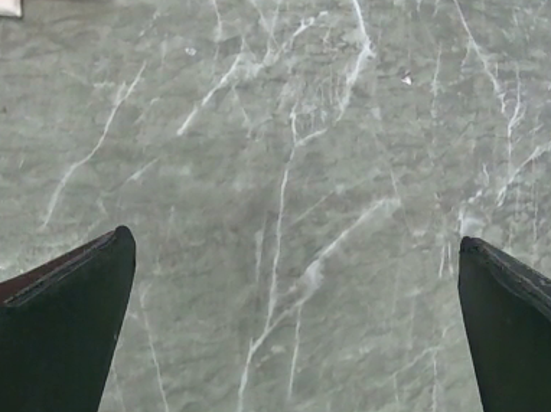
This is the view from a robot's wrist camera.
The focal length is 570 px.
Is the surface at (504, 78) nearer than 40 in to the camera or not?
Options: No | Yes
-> Yes
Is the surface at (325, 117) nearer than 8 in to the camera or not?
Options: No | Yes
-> No
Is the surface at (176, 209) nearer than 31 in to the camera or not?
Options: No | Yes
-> Yes
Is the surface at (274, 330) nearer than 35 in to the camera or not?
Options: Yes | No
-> Yes
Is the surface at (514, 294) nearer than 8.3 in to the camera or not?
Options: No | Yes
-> Yes
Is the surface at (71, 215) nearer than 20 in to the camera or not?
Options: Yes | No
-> Yes
